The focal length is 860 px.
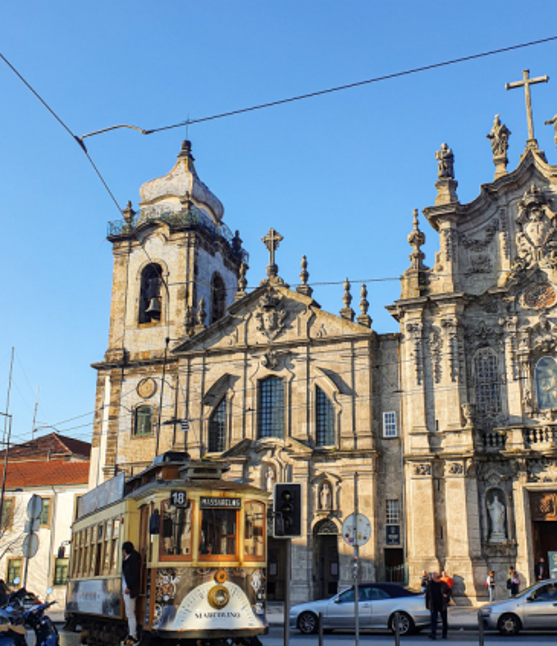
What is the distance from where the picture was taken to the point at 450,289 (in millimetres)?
34439

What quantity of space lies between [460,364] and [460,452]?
3.61m

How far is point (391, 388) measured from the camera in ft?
115

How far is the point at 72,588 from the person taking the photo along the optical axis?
2190cm

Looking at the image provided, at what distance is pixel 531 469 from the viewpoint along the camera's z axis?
103ft

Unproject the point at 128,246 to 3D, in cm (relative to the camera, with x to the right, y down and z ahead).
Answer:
(-749, -383, 4309)

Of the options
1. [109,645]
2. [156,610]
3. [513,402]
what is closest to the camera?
[156,610]

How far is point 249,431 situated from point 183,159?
1621cm

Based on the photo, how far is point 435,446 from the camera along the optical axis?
108 ft

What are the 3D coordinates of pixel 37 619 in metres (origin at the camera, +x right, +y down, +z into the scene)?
(-3.99, 4.91, 14.51)

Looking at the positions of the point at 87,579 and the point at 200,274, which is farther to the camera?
the point at 200,274

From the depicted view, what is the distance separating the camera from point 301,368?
3675 centimetres

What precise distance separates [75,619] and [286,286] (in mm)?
19193

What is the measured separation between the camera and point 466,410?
32.5 m

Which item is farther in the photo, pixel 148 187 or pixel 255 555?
pixel 148 187

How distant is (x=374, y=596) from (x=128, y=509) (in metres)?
9.41

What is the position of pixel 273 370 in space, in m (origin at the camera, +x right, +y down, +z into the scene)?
(-0.19, 2.05, 37.30)

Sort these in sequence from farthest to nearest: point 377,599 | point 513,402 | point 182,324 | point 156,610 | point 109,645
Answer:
point 182,324
point 513,402
point 377,599
point 109,645
point 156,610

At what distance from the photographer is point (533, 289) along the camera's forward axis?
33.5 metres

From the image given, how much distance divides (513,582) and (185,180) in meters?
25.8

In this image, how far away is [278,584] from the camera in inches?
1401

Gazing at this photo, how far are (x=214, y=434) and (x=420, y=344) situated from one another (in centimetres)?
1012

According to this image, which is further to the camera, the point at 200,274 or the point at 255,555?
the point at 200,274
